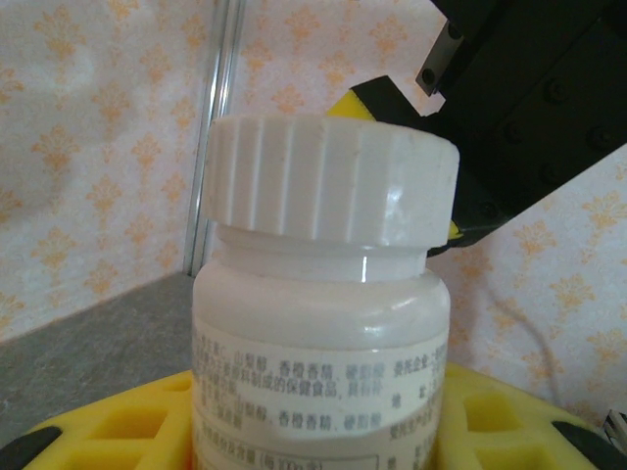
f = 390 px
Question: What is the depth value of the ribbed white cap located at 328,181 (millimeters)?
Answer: Roughly 53 mm

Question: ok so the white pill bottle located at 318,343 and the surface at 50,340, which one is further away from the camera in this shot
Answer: The surface at 50,340

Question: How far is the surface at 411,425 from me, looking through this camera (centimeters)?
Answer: Roughly 5.9 cm

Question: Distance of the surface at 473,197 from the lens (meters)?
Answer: Roughly 0.117 m

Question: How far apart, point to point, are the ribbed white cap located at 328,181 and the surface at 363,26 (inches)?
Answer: Roughly 24.6 in

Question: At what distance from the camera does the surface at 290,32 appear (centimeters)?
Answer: Roughly 62.4 cm

